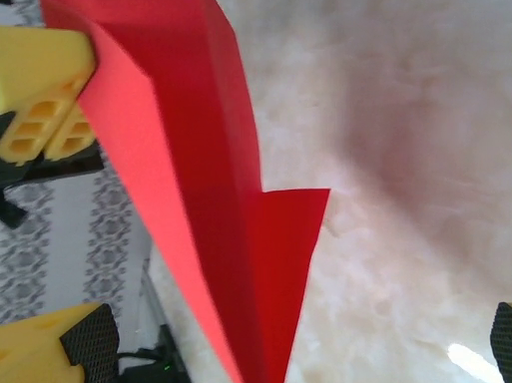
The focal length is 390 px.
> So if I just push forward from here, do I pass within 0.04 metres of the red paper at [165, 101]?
Nope
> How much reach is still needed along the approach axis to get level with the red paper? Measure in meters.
0.061
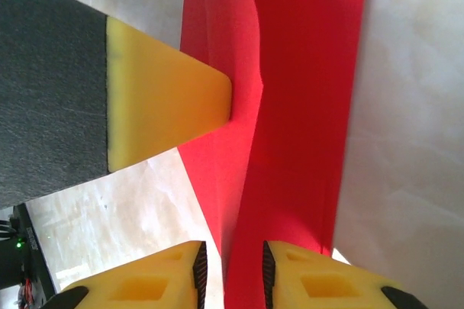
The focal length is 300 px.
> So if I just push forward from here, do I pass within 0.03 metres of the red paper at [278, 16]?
Nope
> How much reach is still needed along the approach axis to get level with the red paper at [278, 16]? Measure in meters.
0.044
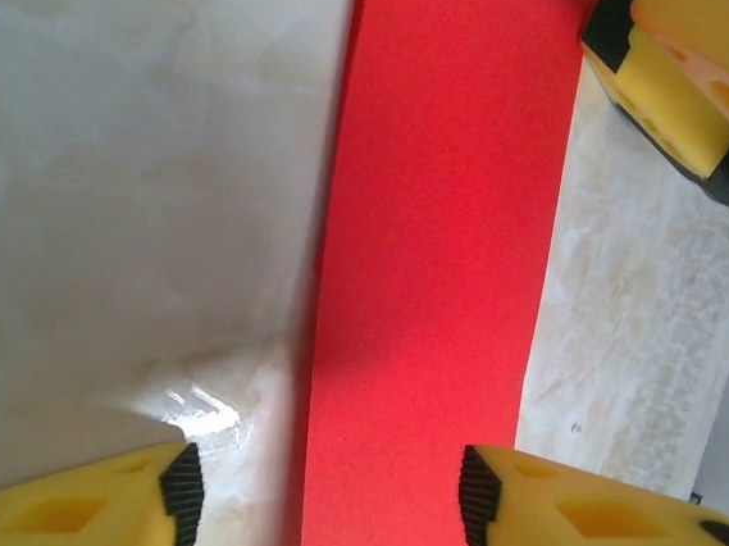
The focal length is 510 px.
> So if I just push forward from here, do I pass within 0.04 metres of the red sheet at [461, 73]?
Nope
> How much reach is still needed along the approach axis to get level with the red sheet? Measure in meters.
0.059
